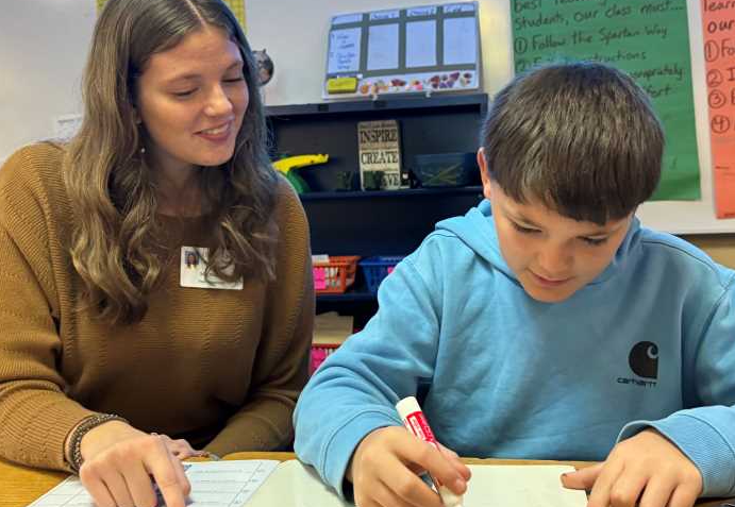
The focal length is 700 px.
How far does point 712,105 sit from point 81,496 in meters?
2.27

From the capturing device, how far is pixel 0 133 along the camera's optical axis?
9.19 ft

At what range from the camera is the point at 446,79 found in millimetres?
2425

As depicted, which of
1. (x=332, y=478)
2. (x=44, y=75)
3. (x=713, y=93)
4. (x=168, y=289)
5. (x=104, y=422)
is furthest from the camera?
(x=44, y=75)

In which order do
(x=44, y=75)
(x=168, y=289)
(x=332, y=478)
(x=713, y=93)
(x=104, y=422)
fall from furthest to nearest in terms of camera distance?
1. (x=44, y=75)
2. (x=713, y=93)
3. (x=168, y=289)
4. (x=104, y=422)
5. (x=332, y=478)

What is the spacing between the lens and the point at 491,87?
249 centimetres

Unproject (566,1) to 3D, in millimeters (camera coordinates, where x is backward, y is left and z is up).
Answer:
(-2411, -681, 863)

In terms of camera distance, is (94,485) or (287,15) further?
(287,15)

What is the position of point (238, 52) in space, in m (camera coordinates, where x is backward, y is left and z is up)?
(-1.10, 0.20, 0.32)

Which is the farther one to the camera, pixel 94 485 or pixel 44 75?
pixel 44 75

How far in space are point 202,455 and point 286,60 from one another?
6.59 ft

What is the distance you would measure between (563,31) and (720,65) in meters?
0.51

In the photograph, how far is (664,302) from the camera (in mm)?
837

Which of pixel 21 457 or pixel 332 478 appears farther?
pixel 21 457

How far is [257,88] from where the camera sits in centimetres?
122

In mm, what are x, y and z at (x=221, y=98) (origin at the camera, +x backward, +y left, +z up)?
(-1048, 219, 233)

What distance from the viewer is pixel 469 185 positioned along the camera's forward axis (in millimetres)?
2348

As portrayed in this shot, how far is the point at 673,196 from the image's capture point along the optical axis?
92.6 inches

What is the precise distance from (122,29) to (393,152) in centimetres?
155

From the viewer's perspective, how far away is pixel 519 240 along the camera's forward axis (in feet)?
2.48

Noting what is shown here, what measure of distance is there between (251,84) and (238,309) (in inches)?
15.3

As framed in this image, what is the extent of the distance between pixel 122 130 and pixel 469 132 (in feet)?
5.52

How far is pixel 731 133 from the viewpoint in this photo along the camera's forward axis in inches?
90.9
